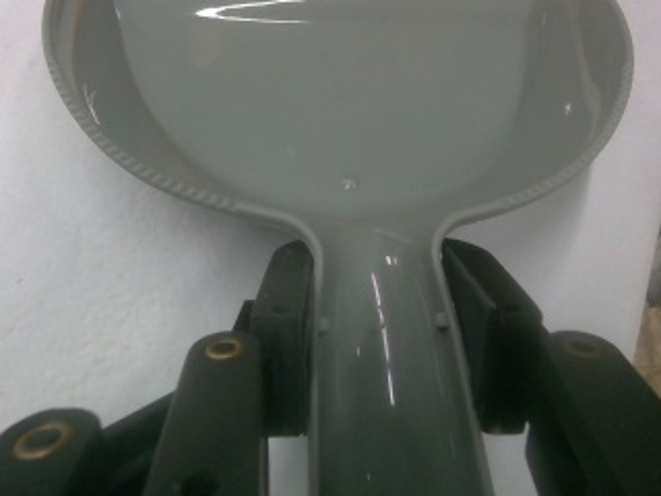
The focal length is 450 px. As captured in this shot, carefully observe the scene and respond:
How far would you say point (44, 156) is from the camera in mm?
157

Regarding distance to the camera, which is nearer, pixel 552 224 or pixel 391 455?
pixel 391 455

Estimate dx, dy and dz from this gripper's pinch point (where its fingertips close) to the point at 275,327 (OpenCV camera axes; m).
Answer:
(-0.020, 0.006, -0.039)

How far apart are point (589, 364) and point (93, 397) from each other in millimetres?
126

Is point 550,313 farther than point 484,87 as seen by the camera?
No

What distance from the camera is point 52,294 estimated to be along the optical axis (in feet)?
0.454

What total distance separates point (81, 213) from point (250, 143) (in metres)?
0.062

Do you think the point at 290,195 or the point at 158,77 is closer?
the point at 290,195

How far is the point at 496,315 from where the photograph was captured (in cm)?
7.4

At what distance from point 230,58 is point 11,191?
0.093 metres

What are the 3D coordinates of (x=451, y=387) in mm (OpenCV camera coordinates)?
(21, 25, 79)

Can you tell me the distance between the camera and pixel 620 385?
0.060m

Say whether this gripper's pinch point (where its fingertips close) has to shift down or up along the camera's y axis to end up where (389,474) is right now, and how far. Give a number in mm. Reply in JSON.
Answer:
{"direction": "down", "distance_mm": 29}

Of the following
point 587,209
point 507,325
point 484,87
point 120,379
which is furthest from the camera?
point 484,87

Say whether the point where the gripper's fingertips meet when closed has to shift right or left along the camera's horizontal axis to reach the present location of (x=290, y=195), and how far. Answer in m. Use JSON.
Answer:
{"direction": "left", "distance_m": 0.024}

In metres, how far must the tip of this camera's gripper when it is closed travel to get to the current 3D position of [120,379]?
0.081

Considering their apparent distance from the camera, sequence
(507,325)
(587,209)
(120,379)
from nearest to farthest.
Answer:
(507,325), (120,379), (587,209)

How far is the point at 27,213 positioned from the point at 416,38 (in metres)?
0.160

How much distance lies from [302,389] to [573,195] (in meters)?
0.125

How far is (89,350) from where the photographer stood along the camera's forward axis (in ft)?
0.438

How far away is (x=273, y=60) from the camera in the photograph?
181 mm

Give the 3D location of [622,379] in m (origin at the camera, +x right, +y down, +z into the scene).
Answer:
(0.041, 0.018, 0.061)

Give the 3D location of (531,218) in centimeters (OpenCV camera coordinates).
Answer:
(6.8, -1.0, 15.0)

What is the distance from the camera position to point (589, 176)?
0.159 metres

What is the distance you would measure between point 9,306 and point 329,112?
125 mm

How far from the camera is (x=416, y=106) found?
0.575 ft

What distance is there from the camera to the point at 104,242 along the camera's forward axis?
0.147 metres
